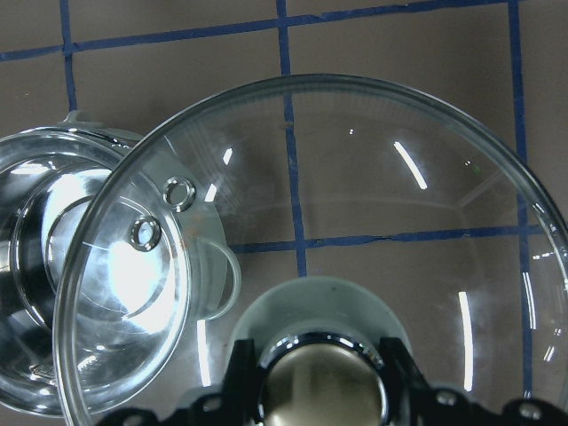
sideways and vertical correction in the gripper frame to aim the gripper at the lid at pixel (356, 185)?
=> 2.4 in to the right / 2.2 in up
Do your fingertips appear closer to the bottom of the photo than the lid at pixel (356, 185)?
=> yes
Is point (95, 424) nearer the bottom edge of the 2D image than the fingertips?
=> yes
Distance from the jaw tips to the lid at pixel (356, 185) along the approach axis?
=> 11.3 in
